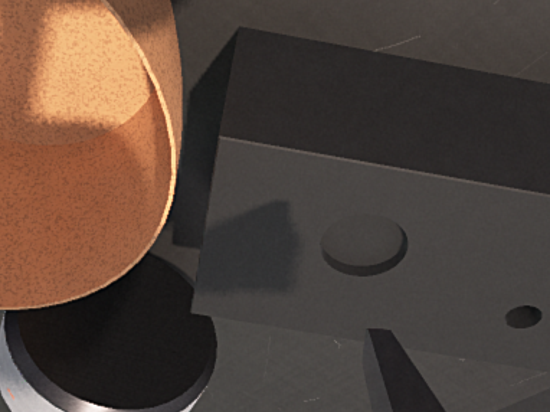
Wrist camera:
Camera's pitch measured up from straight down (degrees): 41
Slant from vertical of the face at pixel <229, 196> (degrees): 90
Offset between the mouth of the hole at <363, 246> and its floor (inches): 0.2
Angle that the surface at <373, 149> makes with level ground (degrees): 90
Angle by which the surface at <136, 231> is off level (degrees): 85
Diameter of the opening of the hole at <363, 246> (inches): 1.0
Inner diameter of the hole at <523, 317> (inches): 0.4
